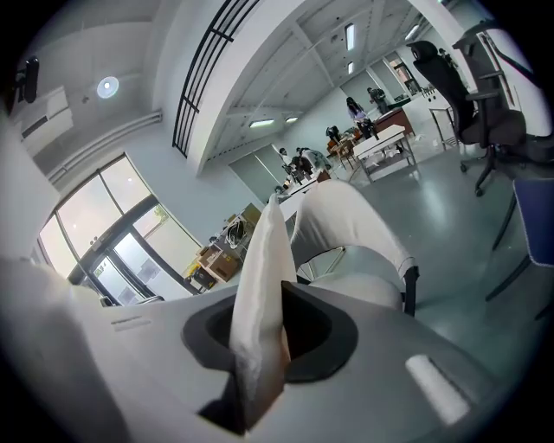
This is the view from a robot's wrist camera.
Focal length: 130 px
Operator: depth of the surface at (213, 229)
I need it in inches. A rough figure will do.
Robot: 132 inches
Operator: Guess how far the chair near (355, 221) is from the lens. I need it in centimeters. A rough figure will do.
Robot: 40 centimeters
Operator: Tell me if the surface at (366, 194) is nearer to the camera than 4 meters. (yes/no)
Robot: yes
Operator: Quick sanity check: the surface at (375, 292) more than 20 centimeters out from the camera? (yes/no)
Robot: yes
